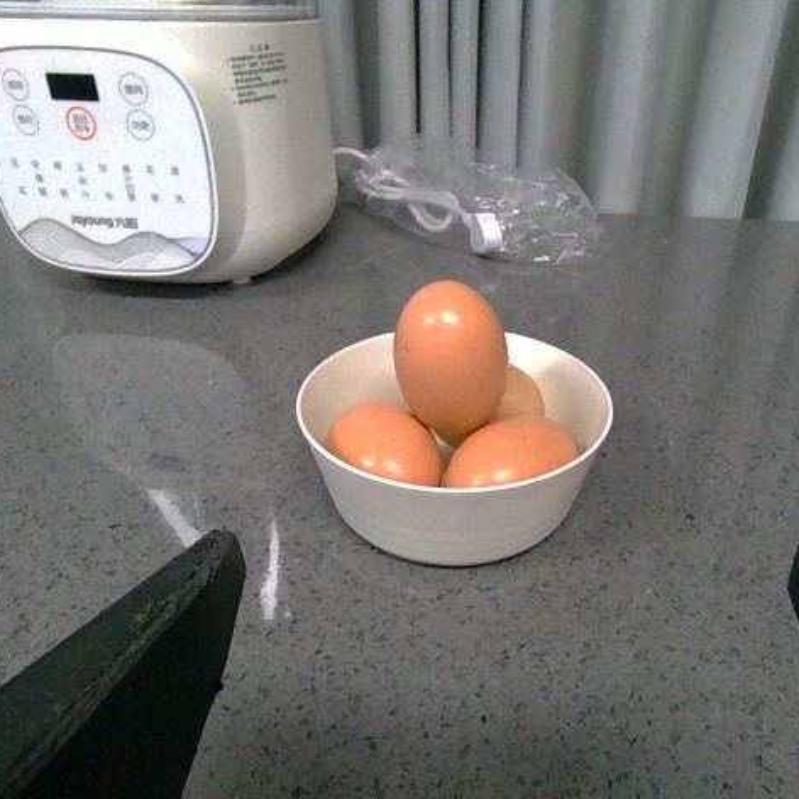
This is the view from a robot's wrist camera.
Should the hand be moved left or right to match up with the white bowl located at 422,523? The answer is left.
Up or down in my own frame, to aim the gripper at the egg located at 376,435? To aim directly at the egg located at 376,435, the end effector must shift, in its own frame, down.
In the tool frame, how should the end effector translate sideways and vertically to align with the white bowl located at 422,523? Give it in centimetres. The gripper should go 1.8 cm left and 7.5 cm down.
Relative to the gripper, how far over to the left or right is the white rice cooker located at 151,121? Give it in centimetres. Estimate: 18.0 cm left.
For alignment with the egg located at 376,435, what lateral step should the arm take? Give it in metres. Estimate: 0.035 m left.
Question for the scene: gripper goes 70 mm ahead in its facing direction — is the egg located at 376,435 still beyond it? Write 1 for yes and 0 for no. 1
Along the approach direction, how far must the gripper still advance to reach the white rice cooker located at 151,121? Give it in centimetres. 33.2 cm more.
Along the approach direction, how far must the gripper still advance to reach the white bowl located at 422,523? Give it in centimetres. 9.5 cm forward.
